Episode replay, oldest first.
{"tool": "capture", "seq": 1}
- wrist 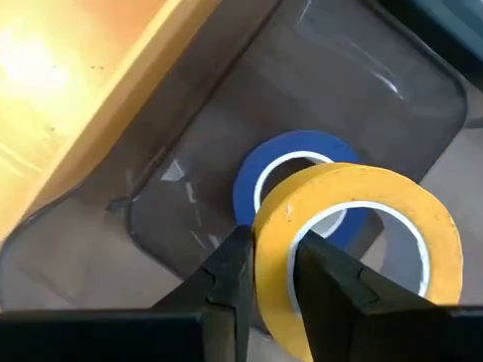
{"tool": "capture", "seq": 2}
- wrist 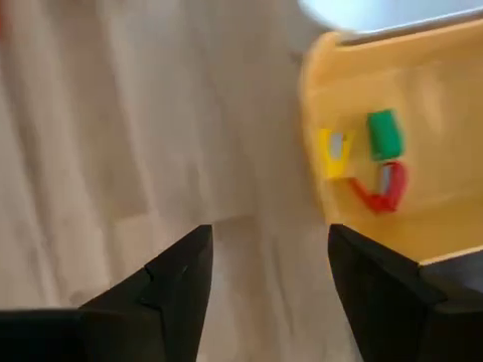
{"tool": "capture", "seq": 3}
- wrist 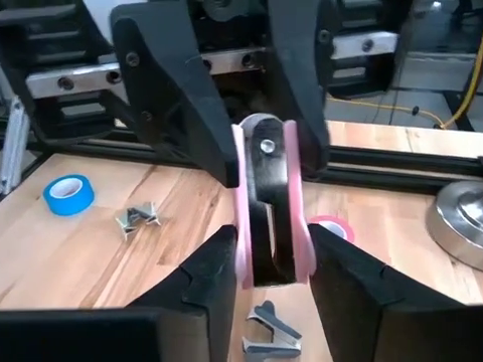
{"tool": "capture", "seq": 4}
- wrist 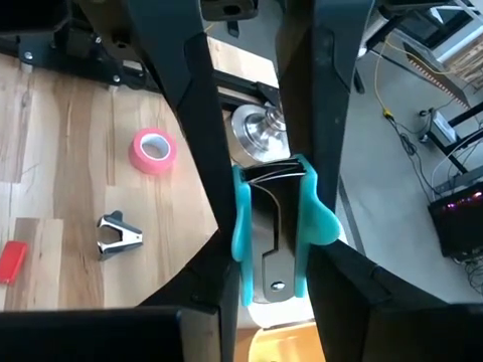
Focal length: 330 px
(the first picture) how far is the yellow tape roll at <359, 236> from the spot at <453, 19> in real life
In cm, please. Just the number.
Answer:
11.5
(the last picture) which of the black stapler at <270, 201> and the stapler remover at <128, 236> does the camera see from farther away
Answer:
stapler remover
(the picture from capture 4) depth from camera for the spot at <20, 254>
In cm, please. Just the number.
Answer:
31.6
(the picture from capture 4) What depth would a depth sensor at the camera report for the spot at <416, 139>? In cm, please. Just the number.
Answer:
326.5
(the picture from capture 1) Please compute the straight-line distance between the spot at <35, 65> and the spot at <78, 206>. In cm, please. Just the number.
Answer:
7.4
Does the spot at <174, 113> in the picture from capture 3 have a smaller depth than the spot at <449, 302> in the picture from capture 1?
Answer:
No.
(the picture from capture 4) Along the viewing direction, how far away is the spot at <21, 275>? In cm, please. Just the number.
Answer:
32.4
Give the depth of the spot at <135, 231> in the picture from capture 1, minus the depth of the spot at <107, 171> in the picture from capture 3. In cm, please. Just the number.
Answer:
-35.7
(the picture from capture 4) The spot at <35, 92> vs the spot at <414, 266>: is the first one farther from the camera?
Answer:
No.
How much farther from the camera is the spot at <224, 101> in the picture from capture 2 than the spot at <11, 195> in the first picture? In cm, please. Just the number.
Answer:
10.7
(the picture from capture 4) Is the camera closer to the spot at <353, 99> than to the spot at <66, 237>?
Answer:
No.
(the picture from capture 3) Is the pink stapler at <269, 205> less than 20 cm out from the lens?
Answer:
Yes.
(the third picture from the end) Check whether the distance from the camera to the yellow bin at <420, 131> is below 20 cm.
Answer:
No.
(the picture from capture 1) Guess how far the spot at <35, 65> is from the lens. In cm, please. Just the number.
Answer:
16.3
